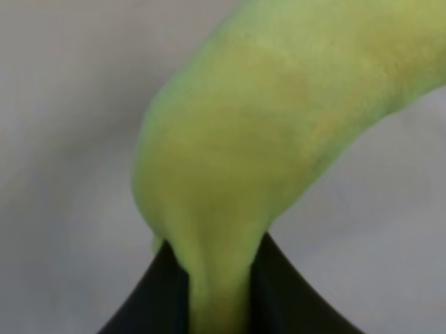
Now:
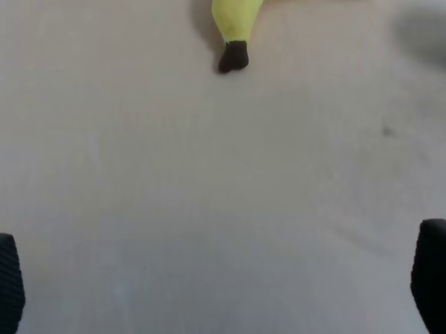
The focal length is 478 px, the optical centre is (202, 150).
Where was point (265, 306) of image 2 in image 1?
out of view
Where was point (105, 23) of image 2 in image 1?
[90, 270]
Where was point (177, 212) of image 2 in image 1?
out of view
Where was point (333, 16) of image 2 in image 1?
[418, 176]
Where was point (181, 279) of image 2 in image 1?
out of view
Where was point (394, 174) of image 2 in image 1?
out of view
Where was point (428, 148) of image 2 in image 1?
out of view
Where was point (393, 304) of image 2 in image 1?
out of view
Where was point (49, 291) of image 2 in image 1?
out of view
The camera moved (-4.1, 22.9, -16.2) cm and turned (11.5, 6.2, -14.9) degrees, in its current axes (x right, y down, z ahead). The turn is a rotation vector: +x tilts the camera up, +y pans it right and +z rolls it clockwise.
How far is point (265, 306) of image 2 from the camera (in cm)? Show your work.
In image 1: out of view, so can't triangulate
Depth ≈ 34.8 cm
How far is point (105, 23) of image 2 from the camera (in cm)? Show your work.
In image 1: (90, 270)
Lens distortion: small
Without the rotation = (90, 270) rotated by (-11.5, -6.2, 14.9) degrees = (-20, 340)
Parallax in y = 340 − 23 = 317 px
Pixels from centre = 340 − 150 = 190 px
Depth = (focal length × move down − pixels from centre × move ahead) / parallax = (478 × 22.9 − 190 × (-16.2)) / 317 = (10946.2 − (-3078)) / 317 = 14024.2 / 317 = 44.2 cm
